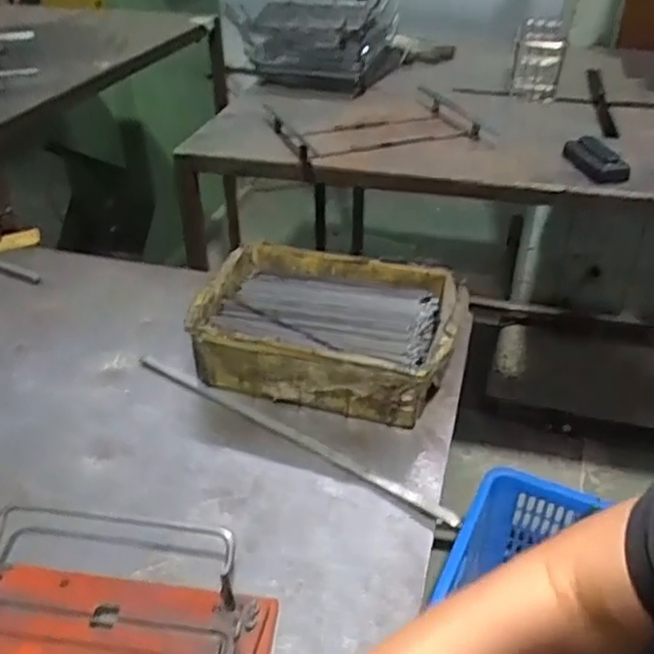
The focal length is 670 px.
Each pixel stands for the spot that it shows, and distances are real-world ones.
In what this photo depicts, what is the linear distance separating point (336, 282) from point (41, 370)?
1.065 feet

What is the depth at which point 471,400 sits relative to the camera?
163.5 centimetres

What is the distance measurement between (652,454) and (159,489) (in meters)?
1.300

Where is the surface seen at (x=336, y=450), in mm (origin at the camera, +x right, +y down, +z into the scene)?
(8, 111, 601)

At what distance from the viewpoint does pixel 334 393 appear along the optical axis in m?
0.626

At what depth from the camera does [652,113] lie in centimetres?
111.0

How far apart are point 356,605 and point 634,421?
128.3cm

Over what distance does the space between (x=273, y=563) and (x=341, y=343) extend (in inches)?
8.57

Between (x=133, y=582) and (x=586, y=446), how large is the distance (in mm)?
1277

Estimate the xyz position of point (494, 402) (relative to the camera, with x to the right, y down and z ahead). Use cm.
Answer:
(41.5, 18.6, 164.3)

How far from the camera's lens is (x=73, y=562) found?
0.517 meters

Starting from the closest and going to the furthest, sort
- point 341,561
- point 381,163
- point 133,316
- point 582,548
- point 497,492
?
point 582,548
point 341,561
point 133,316
point 381,163
point 497,492

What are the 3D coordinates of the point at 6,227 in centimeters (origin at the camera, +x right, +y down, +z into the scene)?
(-45.2, -14.1, 93.9)

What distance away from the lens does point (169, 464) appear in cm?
58.5

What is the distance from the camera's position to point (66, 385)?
672mm

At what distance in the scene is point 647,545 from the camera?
289 mm

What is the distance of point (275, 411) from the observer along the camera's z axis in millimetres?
644

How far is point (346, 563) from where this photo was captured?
0.513 metres

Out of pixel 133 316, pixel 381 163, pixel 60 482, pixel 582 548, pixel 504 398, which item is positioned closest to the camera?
pixel 582 548

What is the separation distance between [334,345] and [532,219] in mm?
1076

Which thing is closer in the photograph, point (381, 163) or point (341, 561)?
point (341, 561)

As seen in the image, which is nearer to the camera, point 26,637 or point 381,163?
point 26,637

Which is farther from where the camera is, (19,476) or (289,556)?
(19,476)
